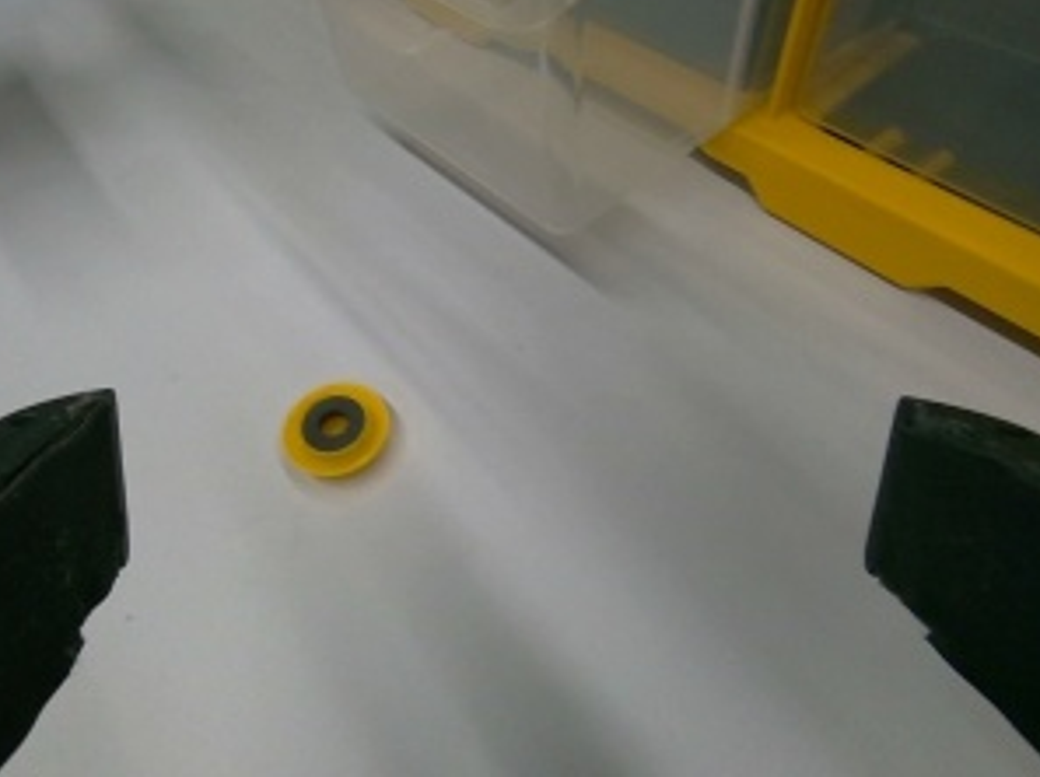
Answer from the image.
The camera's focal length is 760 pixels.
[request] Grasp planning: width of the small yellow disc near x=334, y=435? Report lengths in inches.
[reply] It measures about 1.1 in.
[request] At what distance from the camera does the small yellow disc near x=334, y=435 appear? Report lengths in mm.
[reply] Around 208 mm.
